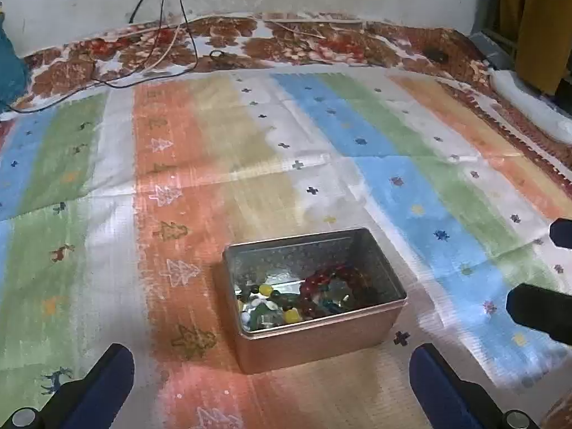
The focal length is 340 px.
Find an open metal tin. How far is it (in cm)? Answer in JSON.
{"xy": [321, 334], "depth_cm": 26.1}
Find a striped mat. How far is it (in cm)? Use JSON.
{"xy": [209, 197], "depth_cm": 43.5}
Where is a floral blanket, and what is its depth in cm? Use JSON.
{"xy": [321, 41], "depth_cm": 89.3}
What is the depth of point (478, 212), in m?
0.462
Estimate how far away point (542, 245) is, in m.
0.422
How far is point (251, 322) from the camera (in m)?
0.317
